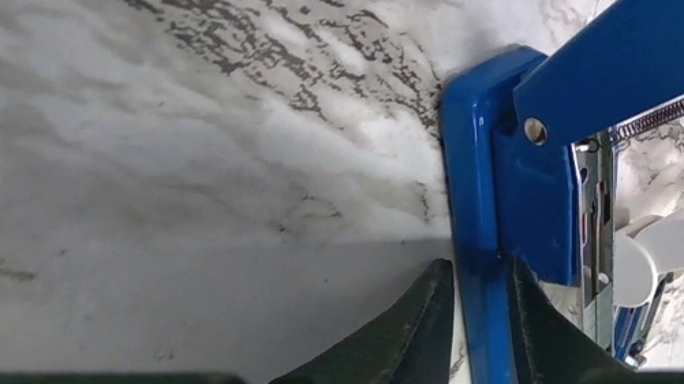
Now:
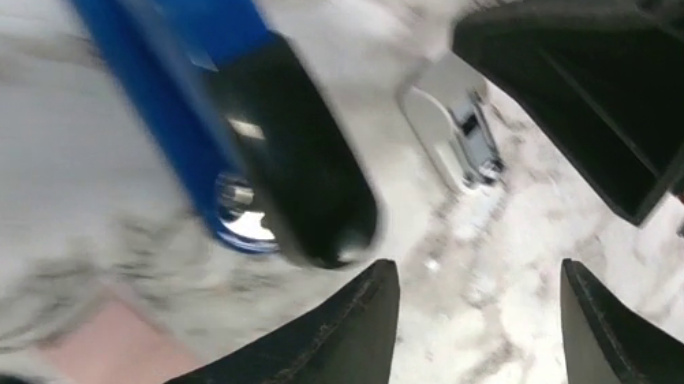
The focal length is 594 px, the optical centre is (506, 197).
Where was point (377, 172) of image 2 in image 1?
hidden
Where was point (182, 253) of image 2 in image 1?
out of view
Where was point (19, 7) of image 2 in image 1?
[390, 147]
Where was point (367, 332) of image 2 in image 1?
on the gripper
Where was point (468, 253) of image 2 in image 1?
out of view
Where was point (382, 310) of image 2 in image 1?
on the gripper
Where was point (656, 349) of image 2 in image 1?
on the gripper
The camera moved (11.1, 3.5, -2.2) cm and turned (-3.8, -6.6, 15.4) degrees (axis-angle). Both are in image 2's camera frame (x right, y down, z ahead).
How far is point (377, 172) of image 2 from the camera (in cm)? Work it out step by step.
Match in image 1: hidden, so can't triangulate
Depth: about 24.0 cm
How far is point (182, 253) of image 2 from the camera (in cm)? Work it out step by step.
Match in image 1: out of view, so can't triangulate
Depth: about 18.9 cm
